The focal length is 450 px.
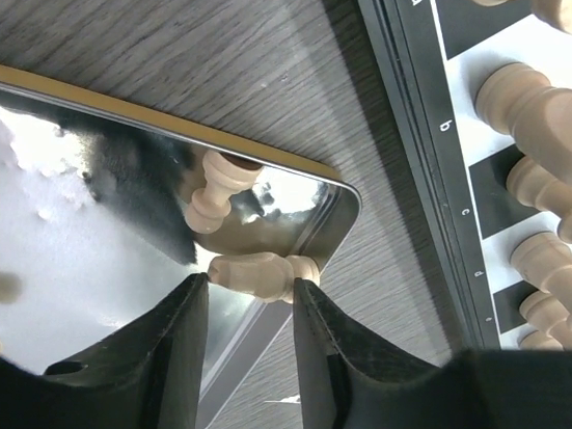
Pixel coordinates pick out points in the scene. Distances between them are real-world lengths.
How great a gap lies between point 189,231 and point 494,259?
10.9cm

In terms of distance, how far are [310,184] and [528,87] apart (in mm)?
64

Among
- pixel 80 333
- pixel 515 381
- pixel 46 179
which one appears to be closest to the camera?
pixel 515 381

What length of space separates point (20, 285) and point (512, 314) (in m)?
0.19

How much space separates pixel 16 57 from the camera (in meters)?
0.10

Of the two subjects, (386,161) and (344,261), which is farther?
(344,261)

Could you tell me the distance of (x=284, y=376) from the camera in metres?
0.22

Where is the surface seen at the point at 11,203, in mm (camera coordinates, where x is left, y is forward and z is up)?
(78, 122, 3)

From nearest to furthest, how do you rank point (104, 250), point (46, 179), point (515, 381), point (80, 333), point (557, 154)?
point (515, 381) → point (557, 154) → point (46, 179) → point (104, 250) → point (80, 333)

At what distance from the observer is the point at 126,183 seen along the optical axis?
128mm

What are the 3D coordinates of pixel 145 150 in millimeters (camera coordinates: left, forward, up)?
(39, 123, 18)

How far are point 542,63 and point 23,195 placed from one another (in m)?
0.14

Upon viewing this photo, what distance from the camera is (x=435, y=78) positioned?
111 millimetres

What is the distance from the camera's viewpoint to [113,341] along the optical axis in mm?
85

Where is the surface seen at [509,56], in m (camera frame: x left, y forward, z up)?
(-0.053, 0.112, 0.038)

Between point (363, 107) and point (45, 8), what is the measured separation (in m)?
0.09

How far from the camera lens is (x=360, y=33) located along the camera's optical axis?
0.396 feet

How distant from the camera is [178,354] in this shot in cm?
8.5

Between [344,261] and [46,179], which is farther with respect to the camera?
[344,261]

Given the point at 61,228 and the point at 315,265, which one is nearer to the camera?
the point at 61,228

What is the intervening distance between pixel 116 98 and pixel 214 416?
0.16 m

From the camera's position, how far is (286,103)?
0.13 metres

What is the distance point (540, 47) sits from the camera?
113 mm
